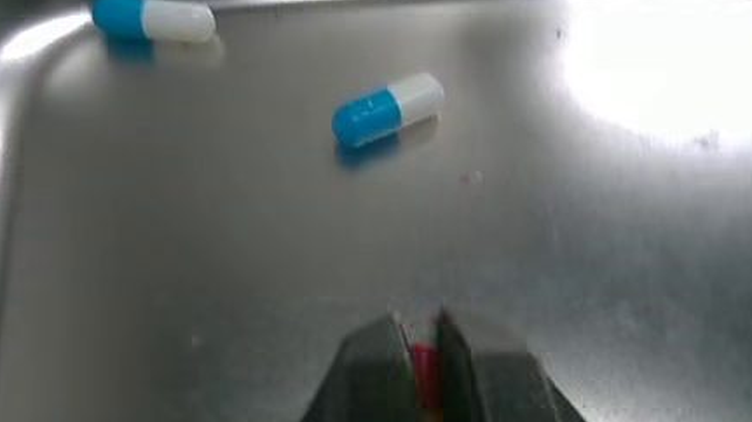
true length of the blue-white capsule at <407, 102>: 2.1 cm.
the blue-white capsule at <407, 102> camera distance: 11.7 cm.
